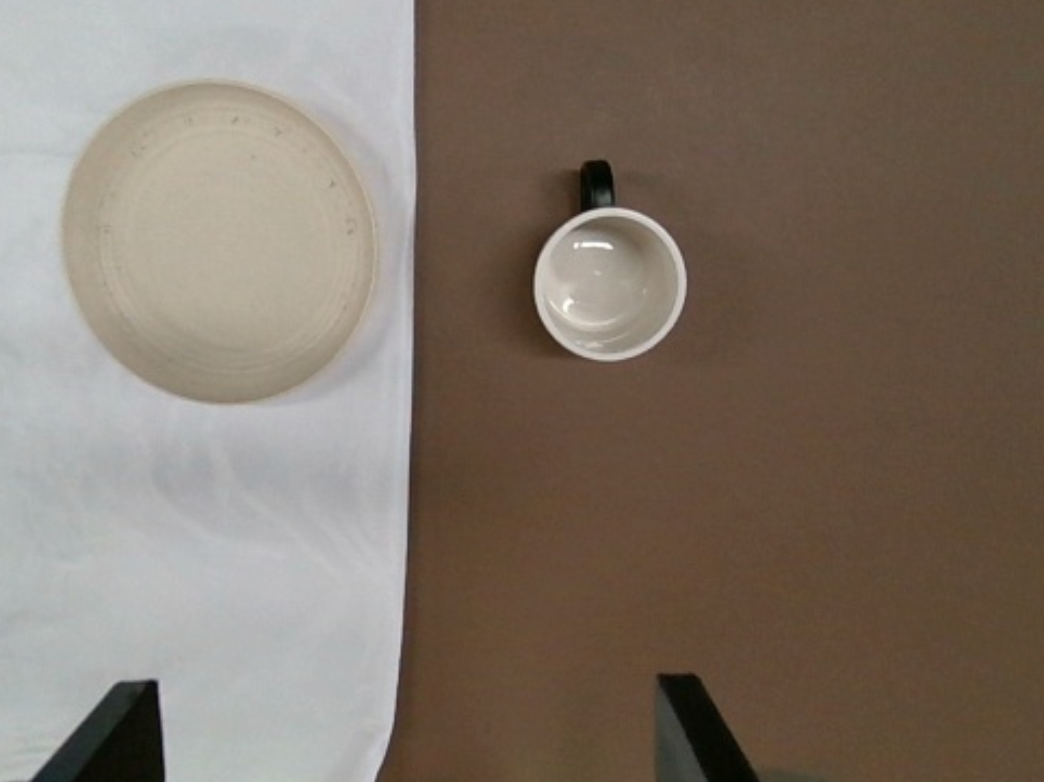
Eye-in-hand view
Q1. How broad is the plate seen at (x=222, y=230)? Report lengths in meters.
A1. 0.224 meters

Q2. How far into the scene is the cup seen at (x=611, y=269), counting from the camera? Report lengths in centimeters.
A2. 59.5 centimeters

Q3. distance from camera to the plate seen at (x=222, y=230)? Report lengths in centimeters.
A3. 60.4 centimeters

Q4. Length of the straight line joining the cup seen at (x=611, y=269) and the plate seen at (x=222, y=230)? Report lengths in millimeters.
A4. 281 millimeters

